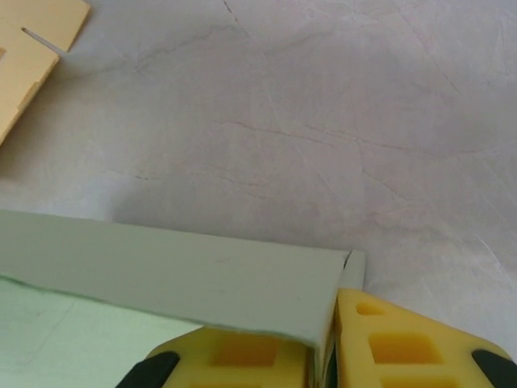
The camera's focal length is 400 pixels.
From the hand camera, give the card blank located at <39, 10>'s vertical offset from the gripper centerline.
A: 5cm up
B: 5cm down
A
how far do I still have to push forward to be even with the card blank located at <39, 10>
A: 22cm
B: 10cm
A
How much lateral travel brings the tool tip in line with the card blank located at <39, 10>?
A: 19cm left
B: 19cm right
A
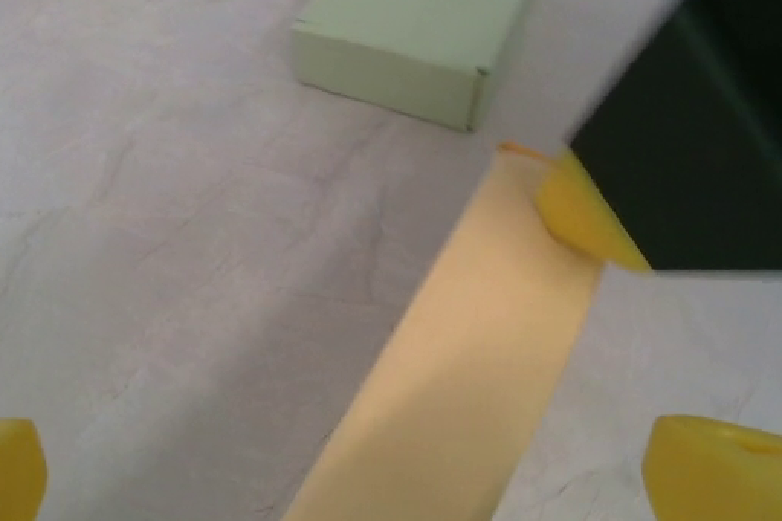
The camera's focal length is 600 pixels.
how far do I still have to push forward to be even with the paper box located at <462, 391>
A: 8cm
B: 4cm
B
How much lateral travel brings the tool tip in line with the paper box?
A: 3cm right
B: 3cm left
A
